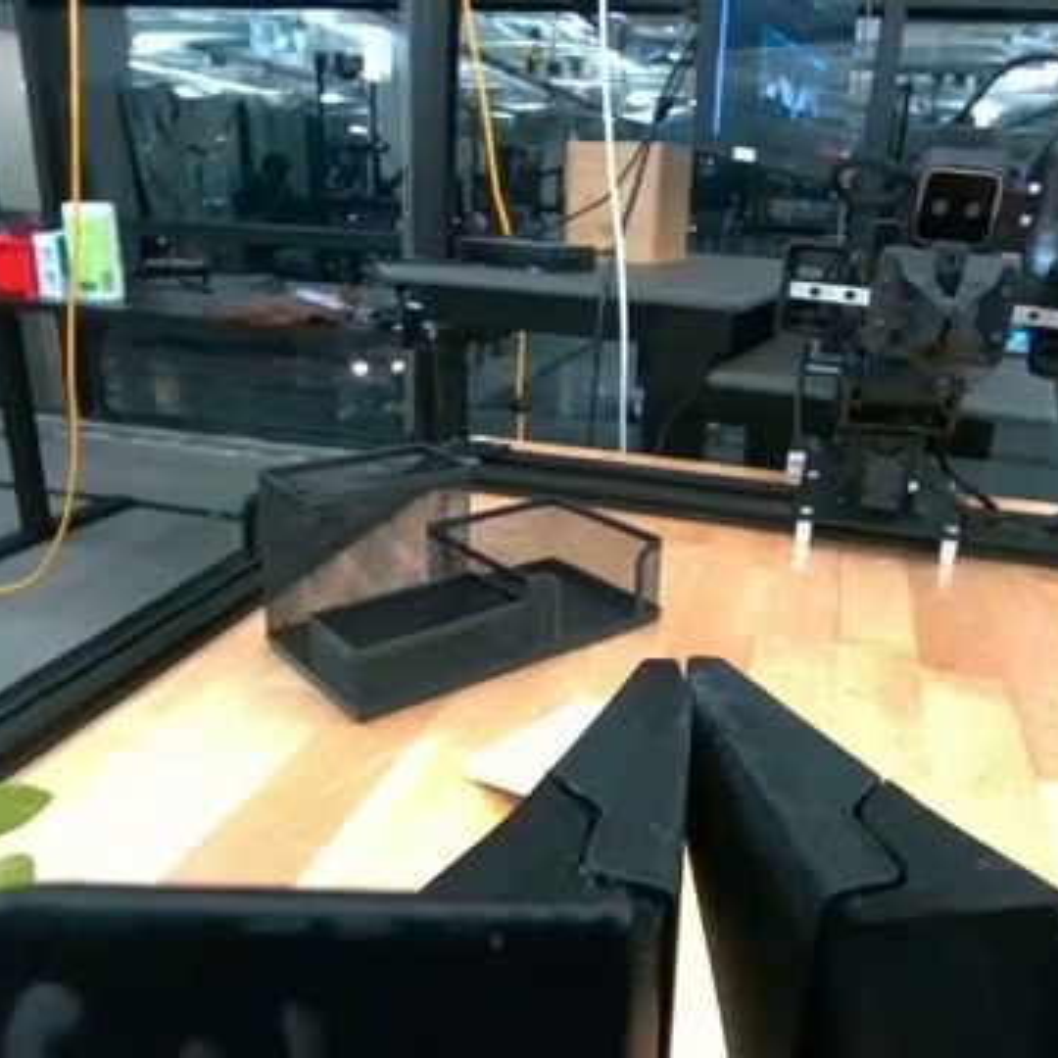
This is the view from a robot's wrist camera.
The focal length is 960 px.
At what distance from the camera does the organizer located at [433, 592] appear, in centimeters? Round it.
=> Estimated at 54 centimeters.
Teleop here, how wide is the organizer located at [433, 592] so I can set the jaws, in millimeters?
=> Approximately 132 millimeters.
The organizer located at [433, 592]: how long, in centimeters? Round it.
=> close to 22 centimeters
